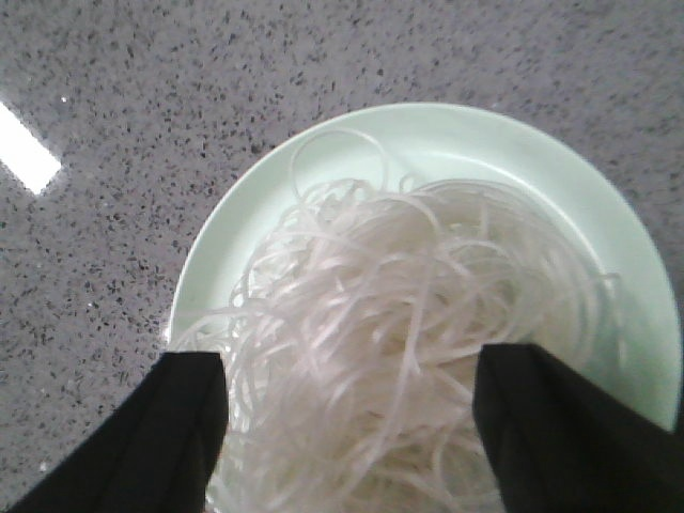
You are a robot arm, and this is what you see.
Prompt: Depth check: which is nearer the camera, point (620, 314) or point (502, 446)?
[1] point (502, 446)
[2] point (620, 314)
Response: [1] point (502, 446)

Prompt: Point (467, 448) is how far from the camera?
[1] 3.4 inches
[2] 6.2 inches
Response: [2] 6.2 inches

Prompt: Between point (382, 478) and point (666, 35), how much farther out is the latter?
[1] 4.8 inches
[2] 2.5 inches
Response: [2] 2.5 inches

Prompt: Distance, point (467, 448) to point (226, 290)?
[1] 4.4 inches
[2] 8.7 inches
Response: [1] 4.4 inches

